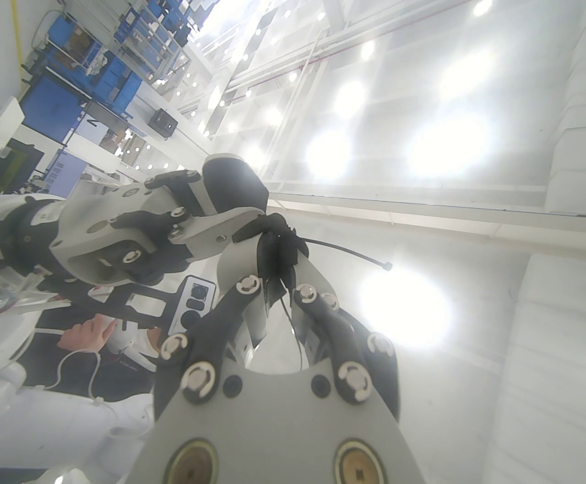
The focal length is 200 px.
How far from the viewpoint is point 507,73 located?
4.963 m

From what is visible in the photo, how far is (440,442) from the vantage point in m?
4.163

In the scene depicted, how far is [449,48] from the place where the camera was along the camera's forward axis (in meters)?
5.945

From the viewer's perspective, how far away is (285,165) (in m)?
8.210

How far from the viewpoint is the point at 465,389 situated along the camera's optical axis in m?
4.147

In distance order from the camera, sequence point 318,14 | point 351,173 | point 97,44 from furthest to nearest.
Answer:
point 318,14 > point 351,173 > point 97,44

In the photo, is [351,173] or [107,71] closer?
[107,71]

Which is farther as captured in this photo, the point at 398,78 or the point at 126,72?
the point at 398,78

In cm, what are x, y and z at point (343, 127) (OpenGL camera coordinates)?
(216.5, 397.0, -715.7)

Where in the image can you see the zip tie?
(347, 252)

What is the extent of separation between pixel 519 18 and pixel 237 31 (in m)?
10.762

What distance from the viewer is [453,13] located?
6184 mm

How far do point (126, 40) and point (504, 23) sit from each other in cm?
915.5

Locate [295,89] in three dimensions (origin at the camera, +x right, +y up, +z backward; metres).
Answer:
(0.588, 6.532, -8.819)

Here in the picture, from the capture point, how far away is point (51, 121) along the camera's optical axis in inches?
171.15

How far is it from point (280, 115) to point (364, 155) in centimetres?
471.0

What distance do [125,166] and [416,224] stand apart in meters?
12.419

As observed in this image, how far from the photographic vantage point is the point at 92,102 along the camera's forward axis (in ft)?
15.573
